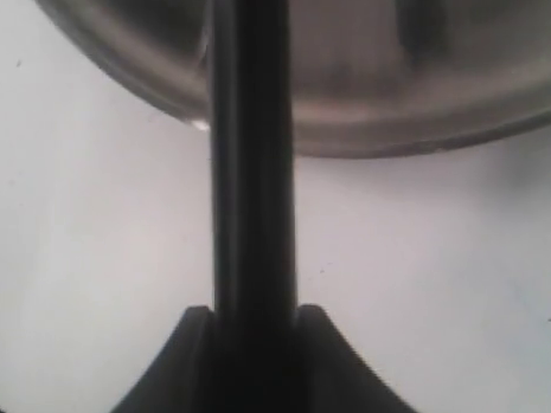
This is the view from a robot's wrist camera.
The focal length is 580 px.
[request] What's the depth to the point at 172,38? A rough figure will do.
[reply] 18 centimetres
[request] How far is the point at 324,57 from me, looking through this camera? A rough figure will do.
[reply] 17 centimetres
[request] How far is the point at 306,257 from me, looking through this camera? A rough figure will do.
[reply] 19 centimetres
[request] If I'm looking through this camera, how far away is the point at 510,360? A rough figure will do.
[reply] 18 centimetres
